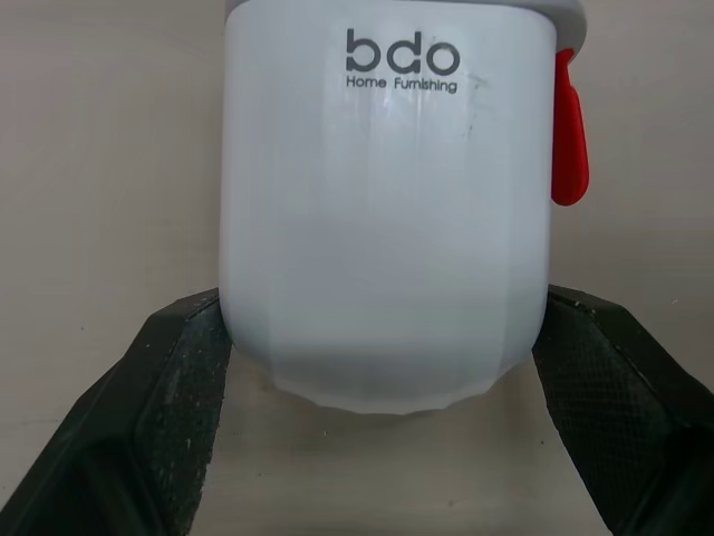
> What distance is there between the point at (286, 139) and the point at (63, 343) (millimeters)? Number only.
84
> how much further back is the point at (63, 343) compared to the point at (478, 297)
Report lengths in millimeters. Number only.
39
> I want to know how far the point at (388, 434) is from the camera. Report lengths in millimeters. Number only.
102
> Which one is more distant from the lens: the point at (405, 479) or the point at (286, 139)?
point at (405, 479)
> Checking: how far is the point at (164, 458) from my camera right now (millimeters)? Number only.
61
> What's the camera depth reading for the point at (408, 446) (millimeters)? Number only.
102
